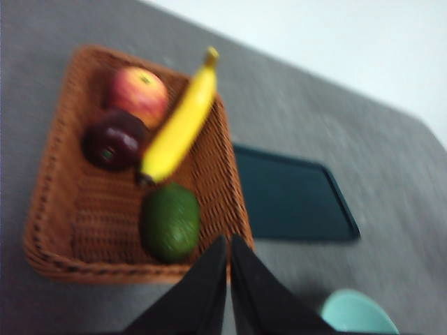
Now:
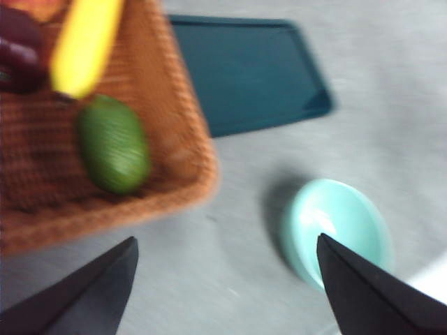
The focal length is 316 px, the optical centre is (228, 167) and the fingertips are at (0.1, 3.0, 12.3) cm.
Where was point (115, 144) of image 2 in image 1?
[178, 215]
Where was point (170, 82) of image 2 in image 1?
[224, 182]
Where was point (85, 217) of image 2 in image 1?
[129, 268]
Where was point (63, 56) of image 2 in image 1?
[156, 149]
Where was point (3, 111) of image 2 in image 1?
[95, 182]
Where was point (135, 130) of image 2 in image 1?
[194, 209]
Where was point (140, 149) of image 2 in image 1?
[195, 224]
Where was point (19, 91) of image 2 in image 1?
[112, 169]
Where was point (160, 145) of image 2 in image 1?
[205, 231]
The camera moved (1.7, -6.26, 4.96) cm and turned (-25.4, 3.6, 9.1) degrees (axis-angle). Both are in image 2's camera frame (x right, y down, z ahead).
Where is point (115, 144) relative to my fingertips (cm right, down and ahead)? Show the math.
In image 1: (178, 215)
Lens distortion: small
Corrected for the turn = (178, 215) rotated by (25.4, -3.6, -9.1) degrees = (153, 82)
Disparity in y = 82 - 144 = -62 px
Pixels from centre = 82 - 167 = -85 px
Depth = (focal length * move down - pixels from centre * move ahead) / disparity = (316 * (-6.26) - (-85) * 4.96) / (-62) = (-1978.16 - (-421.6)) / (-62) = -1556.56 / (-62) = 25.1 cm
Right of the camera = (x - centre x) * depth / focal length = (115 - 228) * 25.1 / 316 = -9.0 cm
Down from the camera = (y - centre y) * depth / focal length = (144 - 167) * 25.1 / 316 = -1.8 cm
From the fingertips = (right, down, depth) - fingertips = (-9.0, -1.8, 25.1) - (0.1, 3.0, 12.3) = (-9.1, -4.8, 12.8) cm
Would the fingertips close on that exact spot? no
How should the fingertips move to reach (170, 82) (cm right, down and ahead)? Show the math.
In image 1: (224, 182)
Lens distortion: small
Corrected for the turn = (224, 182) rotated by (25.4, -3.6, -9.1) degrees = (193, 38)
Disparity in y = 38 - 82 = -44 px
Pixels from centre = 38 - 167 = -129 px
Depth = (focal length * move down - pixels from centre * move ahead) / disparity = (316 * (-6.26) - (-129) * 4.96) / (-44) = (-1978.16 - (-639.84)) / (-44) = -1338.32 / (-44) = 30.4 cm
Right of the camera = (x - centre x) * depth / focal length = (170 - 228) * 30.4 / 316 = -5.6 cm
Down from the camera = (y - centre y) * depth / focal length = (82 - 167) * 30.4 / 316 = -8.2 cm
From the fingertips = (right, down, depth) - fingertips = (-5.6, -8.2, 30.4) - (0.1, 3.0, 12.3) = (-5.7, -11.2, 18.1) cm
Would the fingertips close on that exact spot? no
